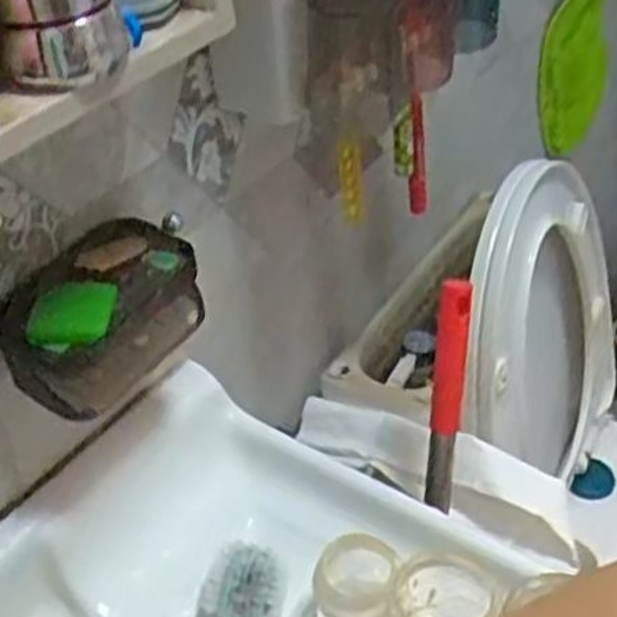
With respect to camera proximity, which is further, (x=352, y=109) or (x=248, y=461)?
(x=248, y=461)

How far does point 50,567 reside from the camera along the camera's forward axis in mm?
668

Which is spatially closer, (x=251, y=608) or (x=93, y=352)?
(x=93, y=352)

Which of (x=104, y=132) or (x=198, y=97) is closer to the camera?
(x=104, y=132)

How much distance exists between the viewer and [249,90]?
68.0 centimetres

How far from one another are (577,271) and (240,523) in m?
0.55

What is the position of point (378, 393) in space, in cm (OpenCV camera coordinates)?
(7.1, 8.6, 93.1)

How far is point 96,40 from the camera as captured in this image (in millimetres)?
447

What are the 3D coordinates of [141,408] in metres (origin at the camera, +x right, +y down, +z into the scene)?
(-0.136, 0.082, 0.742)

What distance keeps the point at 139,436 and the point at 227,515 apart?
0.10 metres

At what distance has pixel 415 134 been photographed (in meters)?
0.74

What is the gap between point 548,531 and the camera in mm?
804

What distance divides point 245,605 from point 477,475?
257mm

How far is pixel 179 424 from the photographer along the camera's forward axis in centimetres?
75.3

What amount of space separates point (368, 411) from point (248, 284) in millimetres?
197

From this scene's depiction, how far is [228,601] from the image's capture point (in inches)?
25.62

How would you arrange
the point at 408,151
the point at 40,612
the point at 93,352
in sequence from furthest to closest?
the point at 408,151, the point at 40,612, the point at 93,352

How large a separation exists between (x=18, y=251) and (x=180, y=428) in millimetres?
230

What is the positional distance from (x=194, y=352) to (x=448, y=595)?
11.49 inches

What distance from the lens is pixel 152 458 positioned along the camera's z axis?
0.74m

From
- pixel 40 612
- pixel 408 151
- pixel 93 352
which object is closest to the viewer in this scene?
pixel 93 352

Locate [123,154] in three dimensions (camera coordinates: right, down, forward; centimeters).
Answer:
(-13.1, -11.0, 63.7)

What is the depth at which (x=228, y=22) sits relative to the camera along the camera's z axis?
20.33 inches
